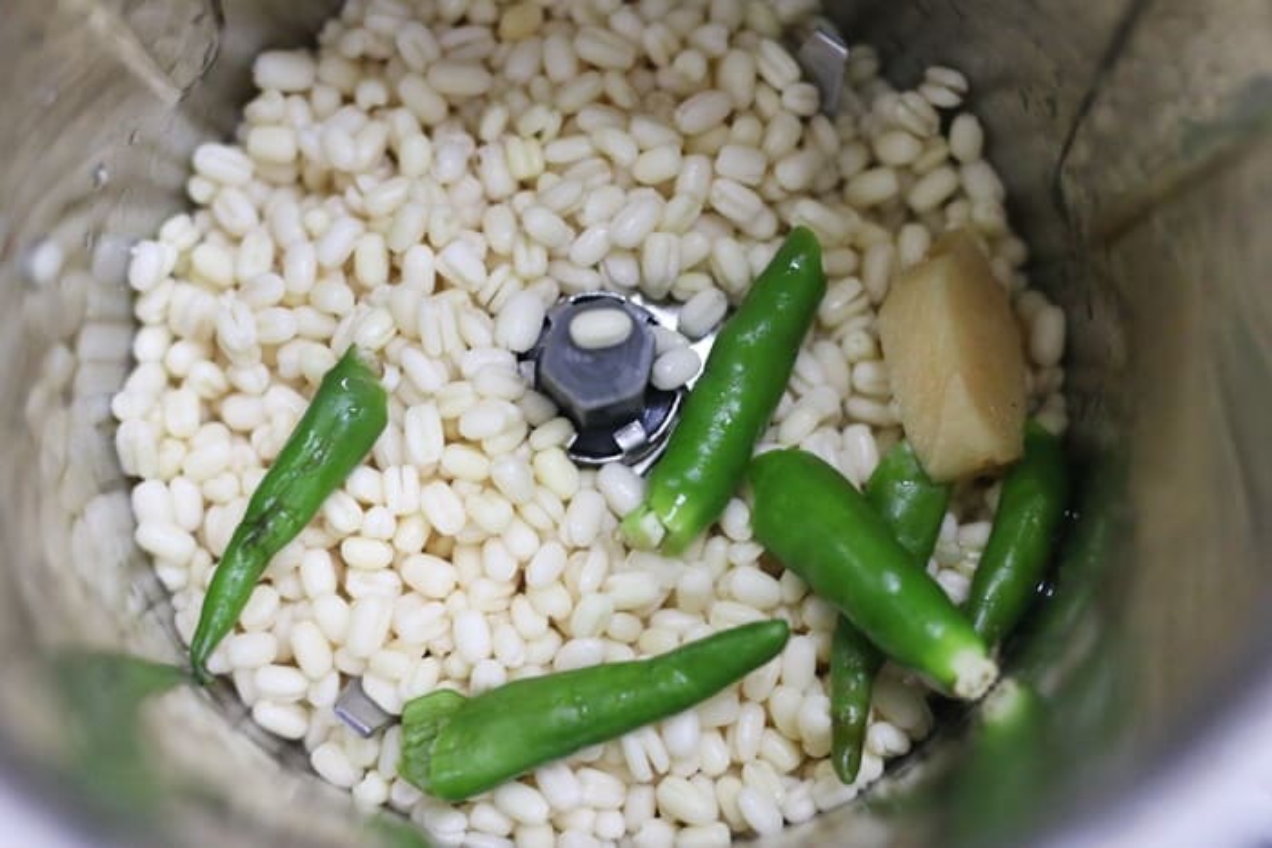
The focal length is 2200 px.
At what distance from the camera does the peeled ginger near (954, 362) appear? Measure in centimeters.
25.2
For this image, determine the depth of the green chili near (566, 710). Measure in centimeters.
23.6
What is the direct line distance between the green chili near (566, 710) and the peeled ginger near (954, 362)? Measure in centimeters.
6.0
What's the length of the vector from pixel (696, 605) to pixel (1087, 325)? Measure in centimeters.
5.8
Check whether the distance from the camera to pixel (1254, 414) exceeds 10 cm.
Yes.
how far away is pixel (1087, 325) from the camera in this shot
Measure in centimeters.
26.4
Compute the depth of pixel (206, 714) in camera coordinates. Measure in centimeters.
24.7
